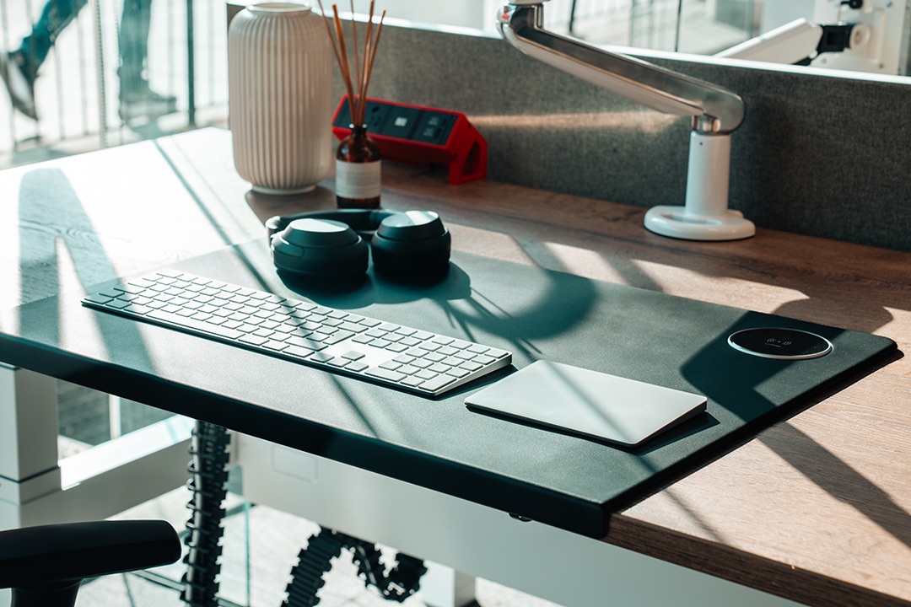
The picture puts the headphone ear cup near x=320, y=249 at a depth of 1.73 m.
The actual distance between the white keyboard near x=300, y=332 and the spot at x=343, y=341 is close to 0.04 m.
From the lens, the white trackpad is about 1.47 m away.
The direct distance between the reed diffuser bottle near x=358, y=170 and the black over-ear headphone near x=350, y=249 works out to 0.26 m.
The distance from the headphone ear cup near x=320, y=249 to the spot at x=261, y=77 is 0.41 m.
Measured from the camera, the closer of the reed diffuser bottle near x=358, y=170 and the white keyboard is the white keyboard.
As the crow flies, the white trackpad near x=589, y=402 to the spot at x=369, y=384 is 0.19 m.
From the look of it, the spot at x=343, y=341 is 1.58 m from the camera.
